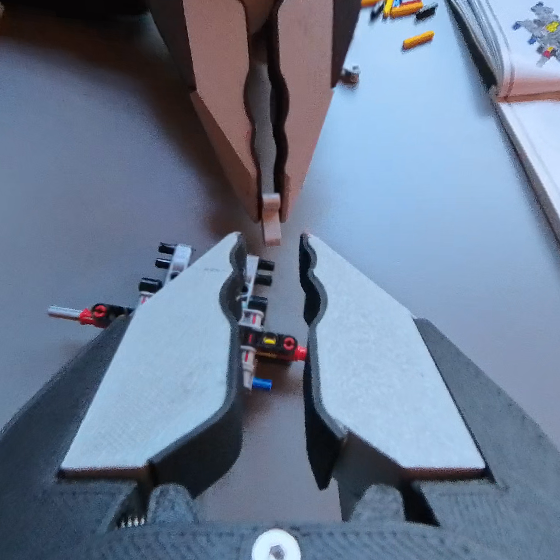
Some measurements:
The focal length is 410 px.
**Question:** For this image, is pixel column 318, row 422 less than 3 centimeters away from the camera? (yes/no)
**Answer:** No.

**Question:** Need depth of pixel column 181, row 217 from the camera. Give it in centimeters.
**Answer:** 22.1 centimeters.

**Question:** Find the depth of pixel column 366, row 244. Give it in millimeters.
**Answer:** 213 millimeters.

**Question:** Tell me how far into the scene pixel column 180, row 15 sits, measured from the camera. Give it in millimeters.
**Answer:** 162 millimeters.

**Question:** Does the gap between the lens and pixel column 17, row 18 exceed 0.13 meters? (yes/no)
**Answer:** Yes.

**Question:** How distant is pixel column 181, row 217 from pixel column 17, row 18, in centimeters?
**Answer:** 21.7 centimeters.

